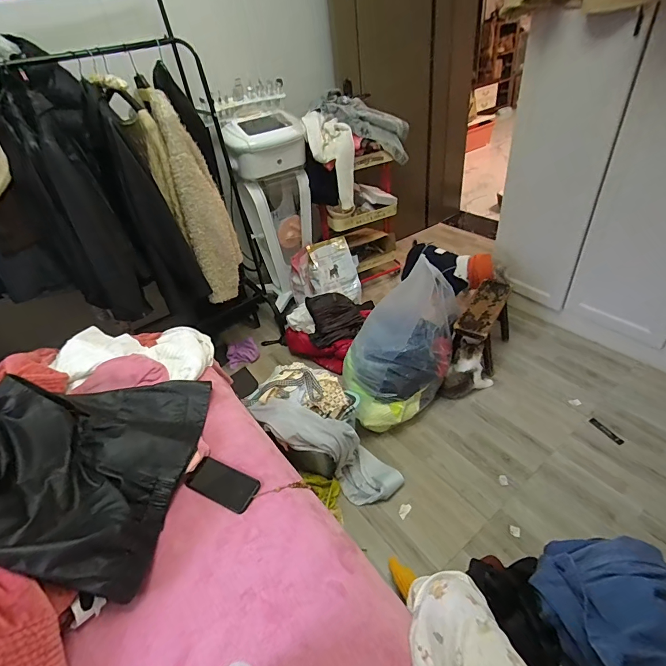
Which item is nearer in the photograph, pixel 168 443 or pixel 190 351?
pixel 168 443

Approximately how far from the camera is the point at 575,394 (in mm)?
1466

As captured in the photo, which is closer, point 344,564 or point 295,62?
point 344,564

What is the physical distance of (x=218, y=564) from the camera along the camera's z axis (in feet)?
2.333

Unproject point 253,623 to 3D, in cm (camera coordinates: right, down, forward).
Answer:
(-13.3, 48.6, 63.9)

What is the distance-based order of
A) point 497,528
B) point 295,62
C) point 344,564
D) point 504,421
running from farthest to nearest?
1. point 295,62
2. point 504,421
3. point 497,528
4. point 344,564

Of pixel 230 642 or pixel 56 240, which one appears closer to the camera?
pixel 230 642

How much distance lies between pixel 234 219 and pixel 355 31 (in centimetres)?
105.5

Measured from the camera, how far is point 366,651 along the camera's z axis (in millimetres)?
598

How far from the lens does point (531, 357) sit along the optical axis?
164.2cm

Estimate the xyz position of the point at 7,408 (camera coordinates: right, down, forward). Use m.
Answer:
(-0.689, 0.160, 0.808)

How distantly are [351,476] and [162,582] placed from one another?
0.698 meters

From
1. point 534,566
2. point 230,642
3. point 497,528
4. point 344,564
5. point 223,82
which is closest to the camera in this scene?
point 230,642

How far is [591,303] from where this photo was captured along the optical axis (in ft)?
5.274

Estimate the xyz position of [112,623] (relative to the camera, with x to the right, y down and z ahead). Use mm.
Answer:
(-379, 499, 657)

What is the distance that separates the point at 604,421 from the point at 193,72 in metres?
2.021

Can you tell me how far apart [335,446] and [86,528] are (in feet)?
2.210

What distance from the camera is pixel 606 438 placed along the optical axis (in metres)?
1.309

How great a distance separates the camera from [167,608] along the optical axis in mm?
664

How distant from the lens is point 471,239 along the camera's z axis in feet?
7.684

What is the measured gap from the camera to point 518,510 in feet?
3.806

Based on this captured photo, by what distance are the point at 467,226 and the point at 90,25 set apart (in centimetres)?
223.0

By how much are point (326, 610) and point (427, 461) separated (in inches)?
30.01
